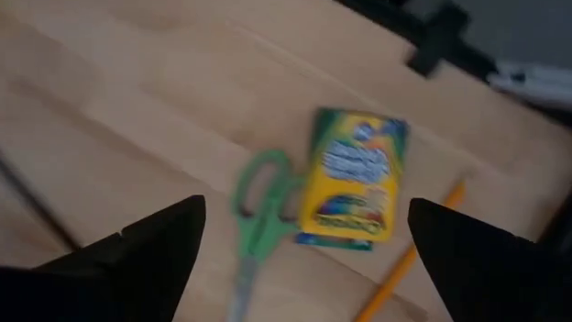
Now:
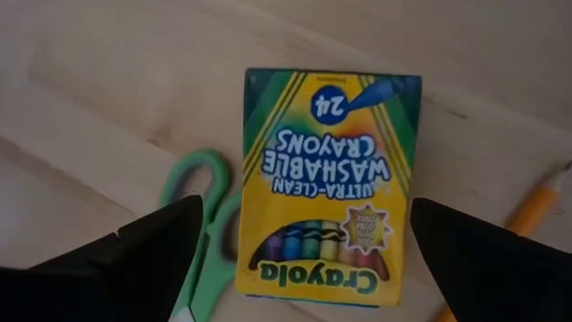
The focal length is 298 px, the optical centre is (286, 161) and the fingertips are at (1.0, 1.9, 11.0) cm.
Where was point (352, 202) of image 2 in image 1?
[369, 185]
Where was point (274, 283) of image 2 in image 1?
[324, 227]
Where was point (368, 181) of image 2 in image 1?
[379, 174]
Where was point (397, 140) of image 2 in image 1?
[394, 154]
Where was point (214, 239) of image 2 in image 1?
[276, 207]
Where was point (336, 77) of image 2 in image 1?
[367, 118]
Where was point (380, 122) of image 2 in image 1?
[387, 143]
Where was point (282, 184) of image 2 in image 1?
[332, 172]
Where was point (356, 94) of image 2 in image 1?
[377, 128]
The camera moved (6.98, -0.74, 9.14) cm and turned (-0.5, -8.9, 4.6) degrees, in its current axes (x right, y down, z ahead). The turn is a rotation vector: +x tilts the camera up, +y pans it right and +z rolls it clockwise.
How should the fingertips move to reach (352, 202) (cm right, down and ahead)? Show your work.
In image 1: (369, 185)
Lens distortion: small
With the camera's turn undone = (369, 185) rotated by (0.5, 8.9, -4.6) degrees = (423, 175)
Disparity in x = 423 − 352 = 71 px
Pixels from centre = 423 − 286 = 137 px
Depth = (focal length × move right − pixels from centre × move ahead) ÷ disparity = (298 × 6.98 − 137 × 9.14) ÷ 71 = (2080.04 − 1252.18) ÷ 71 = 827.86 ÷ 71 = 11.7 cm
Right of the camera = (x − centre x) × depth ÷ focal length = (352 − 286) × 11.7 ÷ 298 = 2.6 cm
Down from the camera = (y − centre y) × depth ÷ focal length = (202 − 161) × 11.7 ÷ 298 = 1.6 cm
From the fingertips = (right, down, depth) − fingertips = (2.6, 1.6, 11.7) − (1.0, 1.9, 11.0) = (1.6, -0.3, 0.7) cm
If I closed now, would that point be between the fingertips? maybe
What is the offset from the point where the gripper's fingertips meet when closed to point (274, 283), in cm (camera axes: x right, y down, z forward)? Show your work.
In image 1: (324, 227)
Lens distortion: small
With the camera's turn undone = (324, 227) rotated by (0.5, 8.9, -4.6) degrees = (378, 221)
Disparity in x = 378 − 274 = 104 px
Pixels from centre = 378 − 286 = 92 px
Depth = (focal length × move right − pixels from centre × move ahead) ÷ disparity = (298 × 6.98 − 92 × 9.14) ÷ 104 = (2080.04 − 840.88) ÷ 104 = 1239.16 ÷ 104 = 11.9 cm
Right of the camera = (x − centre x) × depth ÷ focal length = (274 − 286) × 11.9 ÷ 298 = -0.5 cm
Down from the camera = (y − centre y) × depth ÷ focal length = (283 − 161) × 11.9 ÷ 298 = 4.9 cm
From the fingertips = (right, down, depth) − fingertips = (-0.5, 4.9, 11.9) − (1.0, 1.9, 11.0) = (-1.5, 3.0, 0.9) cm
If I closed now, would that point be between the fingertips? no
